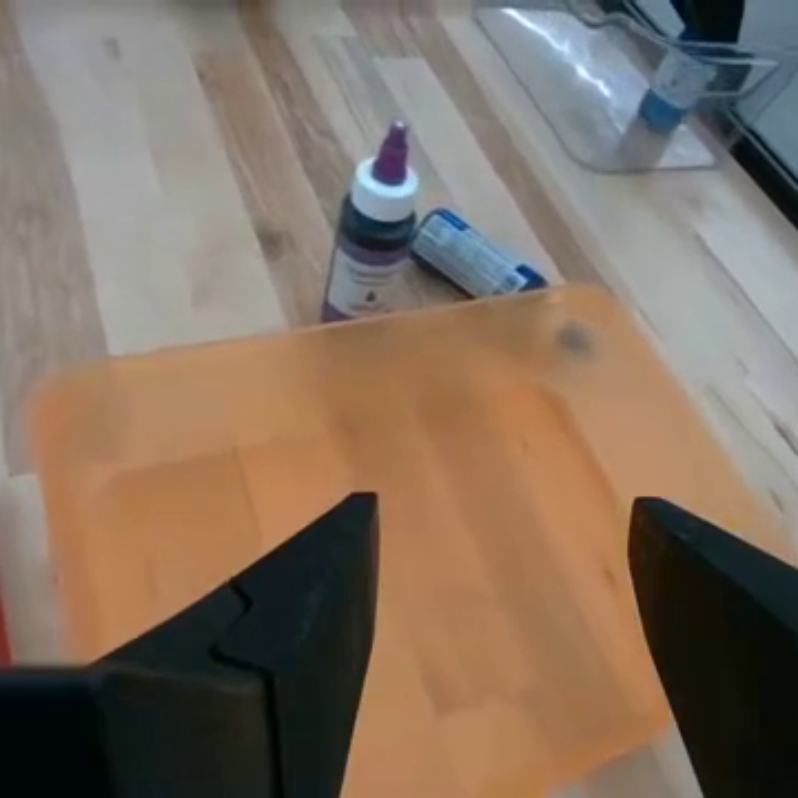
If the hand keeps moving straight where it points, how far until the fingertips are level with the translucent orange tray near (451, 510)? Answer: 7.8 inches.
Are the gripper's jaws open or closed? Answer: Open
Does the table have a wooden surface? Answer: Yes, the table has a wooden surface.
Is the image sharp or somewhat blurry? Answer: Somewhat blurry
